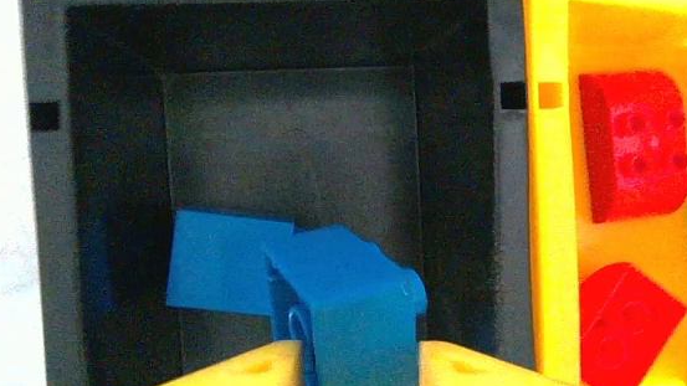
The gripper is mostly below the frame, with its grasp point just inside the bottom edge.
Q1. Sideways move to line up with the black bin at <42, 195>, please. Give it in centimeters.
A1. left: 7.3

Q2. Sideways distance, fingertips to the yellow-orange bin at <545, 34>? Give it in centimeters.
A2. right: 4.7

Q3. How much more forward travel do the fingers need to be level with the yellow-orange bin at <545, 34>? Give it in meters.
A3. 0.059

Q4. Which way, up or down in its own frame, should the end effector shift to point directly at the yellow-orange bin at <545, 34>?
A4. up

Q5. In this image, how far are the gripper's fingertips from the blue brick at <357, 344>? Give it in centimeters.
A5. 1.2

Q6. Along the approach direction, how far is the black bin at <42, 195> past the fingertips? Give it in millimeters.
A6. 31

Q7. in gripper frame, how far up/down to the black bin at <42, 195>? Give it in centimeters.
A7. up: 2.1

